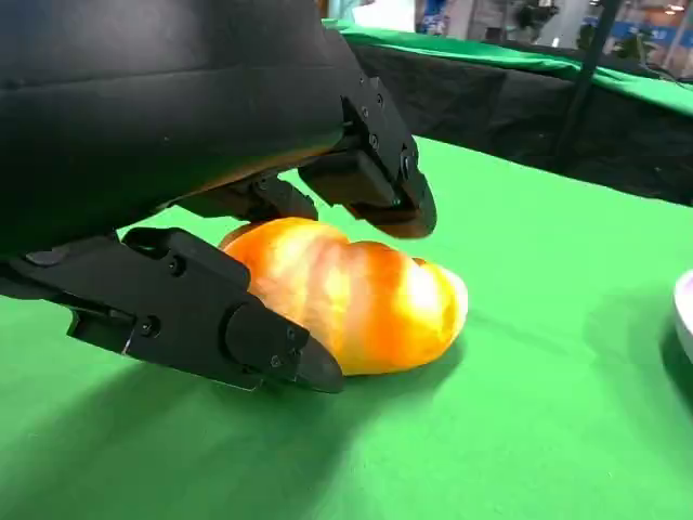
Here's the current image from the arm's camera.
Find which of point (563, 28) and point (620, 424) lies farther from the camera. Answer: point (563, 28)
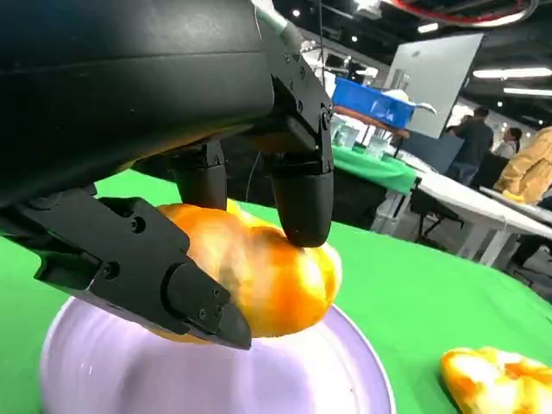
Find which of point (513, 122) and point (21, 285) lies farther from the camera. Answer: point (513, 122)
